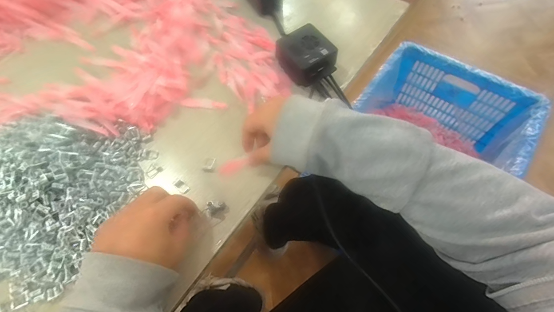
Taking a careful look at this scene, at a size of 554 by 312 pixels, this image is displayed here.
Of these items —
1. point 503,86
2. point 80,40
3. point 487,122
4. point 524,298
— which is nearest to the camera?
point 524,298

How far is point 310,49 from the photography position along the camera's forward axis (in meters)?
0.48

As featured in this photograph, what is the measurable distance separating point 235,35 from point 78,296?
1.545 ft

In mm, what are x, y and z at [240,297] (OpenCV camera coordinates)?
(-84, 330, 696)

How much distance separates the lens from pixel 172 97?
49.2 cm

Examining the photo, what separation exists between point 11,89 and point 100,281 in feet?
1.54

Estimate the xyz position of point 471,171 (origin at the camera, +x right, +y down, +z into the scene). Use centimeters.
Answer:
(20.4, 1.6, 31.3)

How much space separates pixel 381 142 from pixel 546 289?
187mm

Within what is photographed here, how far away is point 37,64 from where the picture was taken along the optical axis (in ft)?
1.86

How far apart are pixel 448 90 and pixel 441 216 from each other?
3.184 feet

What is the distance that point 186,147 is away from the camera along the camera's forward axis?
465mm

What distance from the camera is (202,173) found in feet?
1.45

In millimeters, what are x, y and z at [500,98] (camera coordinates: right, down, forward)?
(762, -196, 1018)

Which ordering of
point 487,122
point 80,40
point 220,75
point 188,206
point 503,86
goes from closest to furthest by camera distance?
point 188,206 → point 220,75 → point 80,40 → point 503,86 → point 487,122

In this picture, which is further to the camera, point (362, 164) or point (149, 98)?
point (149, 98)

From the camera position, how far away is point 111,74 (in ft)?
1.71

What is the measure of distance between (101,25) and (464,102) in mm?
1174

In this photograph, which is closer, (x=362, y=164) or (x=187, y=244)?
(x=362, y=164)

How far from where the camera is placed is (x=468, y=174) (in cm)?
31.1

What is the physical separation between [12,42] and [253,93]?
0.52m

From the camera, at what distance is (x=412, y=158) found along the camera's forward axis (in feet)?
1.01

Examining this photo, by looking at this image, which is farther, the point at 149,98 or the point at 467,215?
the point at 149,98

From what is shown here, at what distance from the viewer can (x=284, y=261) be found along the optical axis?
1.08 meters
